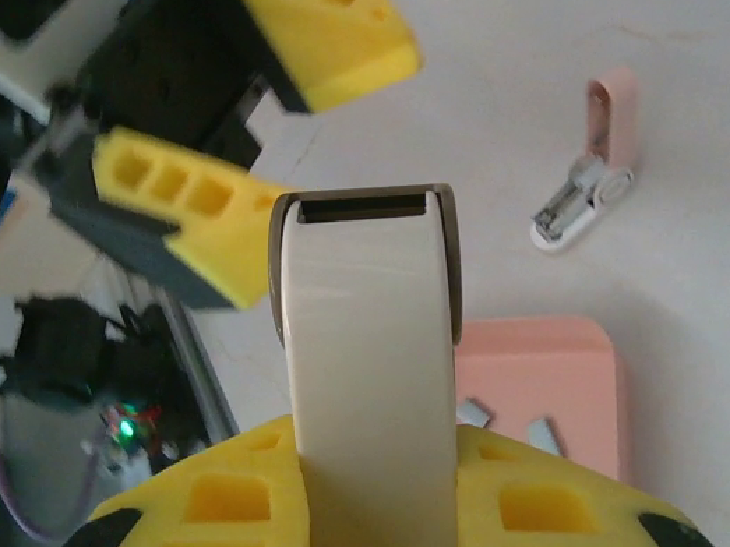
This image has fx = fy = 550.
Q: Which is nearer to us in this shot, the stapler at pixel column 362, row 336 or the point at column 572, row 205?
A: The stapler at pixel column 362, row 336 is closer to the camera.
Q: Which is nearer to us in this shot, the point at column 240, row 331 or the point at column 638, row 55?
A: The point at column 638, row 55 is closer to the camera.
Q: Which is nearer to us in this shot, the point at column 413, row 59 or the point at column 92, row 437?
A: The point at column 413, row 59 is closer to the camera.
Q: How distant is the stapler at pixel column 362, row 336 from the point at column 572, row 205?
A: ~273 millimetres
Q: Guess how far the point at column 638, row 172 is from the lens.
A: 309 millimetres.
Q: Check whether the distance from the camera to the point at column 497, row 278 exceeds 800 millimetres. Reply YES or NO.
A: NO
Q: From the point at column 497, row 278, how far is the point at column 240, row 331?
A: approx 254 millimetres
